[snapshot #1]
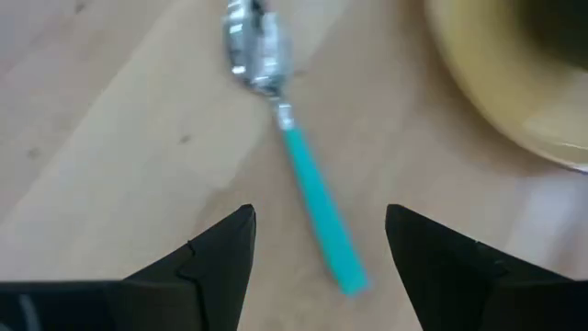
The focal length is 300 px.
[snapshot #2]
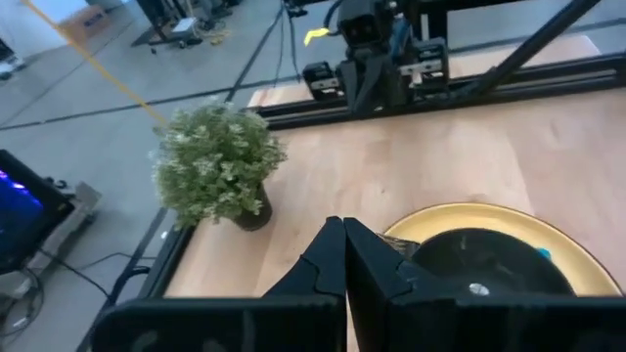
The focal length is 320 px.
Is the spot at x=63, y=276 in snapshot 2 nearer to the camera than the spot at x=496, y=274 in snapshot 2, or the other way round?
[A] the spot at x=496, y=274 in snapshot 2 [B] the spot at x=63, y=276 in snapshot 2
[A]
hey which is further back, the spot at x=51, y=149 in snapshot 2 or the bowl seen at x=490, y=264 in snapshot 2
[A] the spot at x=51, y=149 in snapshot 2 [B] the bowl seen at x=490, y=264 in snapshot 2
[A]
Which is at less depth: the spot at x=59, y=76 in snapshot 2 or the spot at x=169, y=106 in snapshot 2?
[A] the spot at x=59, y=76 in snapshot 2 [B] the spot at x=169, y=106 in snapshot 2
[B]
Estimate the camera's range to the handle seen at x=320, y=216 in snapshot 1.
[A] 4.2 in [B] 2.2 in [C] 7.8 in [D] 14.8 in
[C]
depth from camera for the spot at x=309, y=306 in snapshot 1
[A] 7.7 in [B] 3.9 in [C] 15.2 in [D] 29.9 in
[A]
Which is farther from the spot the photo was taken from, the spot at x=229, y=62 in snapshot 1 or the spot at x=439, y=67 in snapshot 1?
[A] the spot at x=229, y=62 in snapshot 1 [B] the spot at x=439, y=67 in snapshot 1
[B]
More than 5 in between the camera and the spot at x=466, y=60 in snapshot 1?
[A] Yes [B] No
[A]
